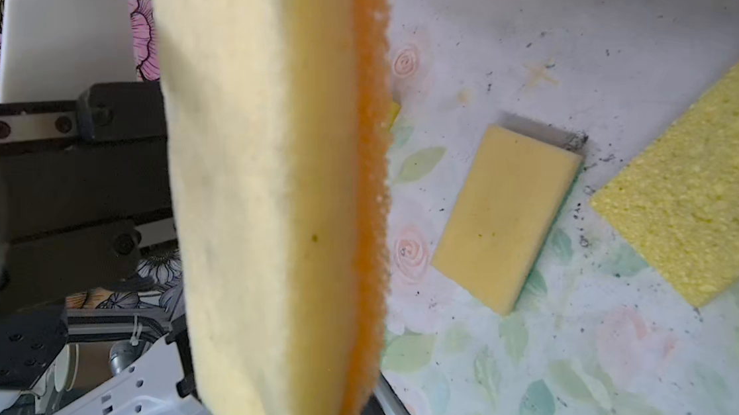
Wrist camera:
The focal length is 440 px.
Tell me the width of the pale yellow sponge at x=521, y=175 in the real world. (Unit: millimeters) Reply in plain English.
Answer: The real-world width of the pale yellow sponge at x=521, y=175 is close to 67 millimeters.
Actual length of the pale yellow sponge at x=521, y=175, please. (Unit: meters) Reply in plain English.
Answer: In real life, the pale yellow sponge at x=521, y=175 is about 0.113 meters long.
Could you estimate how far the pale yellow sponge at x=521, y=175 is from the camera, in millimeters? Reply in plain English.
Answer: Seen from the camera, the pale yellow sponge at x=521, y=175 lies at a depth of 318 millimeters.
